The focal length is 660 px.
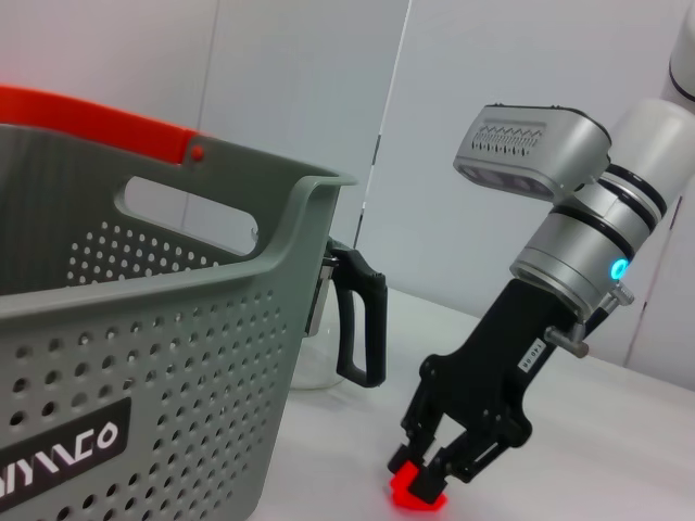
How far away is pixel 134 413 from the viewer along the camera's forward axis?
0.23 metres

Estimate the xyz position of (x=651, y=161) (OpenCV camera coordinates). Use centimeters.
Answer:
(17.1, -5.7, 36.8)

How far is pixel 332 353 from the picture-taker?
0.58 m

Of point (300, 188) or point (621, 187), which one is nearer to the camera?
point (300, 188)

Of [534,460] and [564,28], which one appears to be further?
[564,28]

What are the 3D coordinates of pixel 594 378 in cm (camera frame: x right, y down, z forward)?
(28.6, 12.8, 75.3)

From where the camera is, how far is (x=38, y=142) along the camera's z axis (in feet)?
1.42

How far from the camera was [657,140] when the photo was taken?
1.215 ft

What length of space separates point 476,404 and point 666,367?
558mm

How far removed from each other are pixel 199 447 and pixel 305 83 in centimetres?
52.4

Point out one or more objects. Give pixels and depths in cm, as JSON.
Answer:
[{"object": "block", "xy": [402, 488], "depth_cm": 41.1}]

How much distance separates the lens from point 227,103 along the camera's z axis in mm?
620

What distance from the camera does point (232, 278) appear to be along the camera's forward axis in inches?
9.68

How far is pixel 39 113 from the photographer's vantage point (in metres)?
0.43

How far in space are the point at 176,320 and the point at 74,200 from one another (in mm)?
239

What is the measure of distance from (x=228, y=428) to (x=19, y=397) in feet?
0.40

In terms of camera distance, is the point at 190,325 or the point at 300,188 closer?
the point at 190,325

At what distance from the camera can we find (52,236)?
17.44 inches
